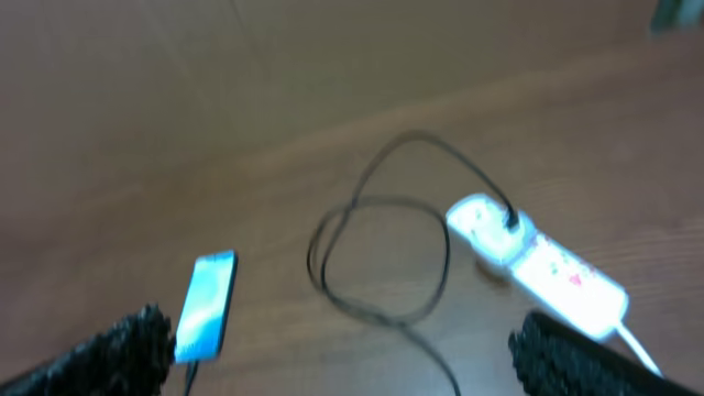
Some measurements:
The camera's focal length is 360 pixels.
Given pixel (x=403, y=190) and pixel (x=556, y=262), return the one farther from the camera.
Pixel (x=403, y=190).
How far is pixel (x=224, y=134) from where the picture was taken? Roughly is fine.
About 74 centimeters.
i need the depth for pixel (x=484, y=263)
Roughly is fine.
About 44 centimeters.
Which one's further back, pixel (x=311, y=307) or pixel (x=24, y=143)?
Pixel (x=24, y=143).
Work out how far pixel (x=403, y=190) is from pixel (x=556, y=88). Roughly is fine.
About 33 centimeters.
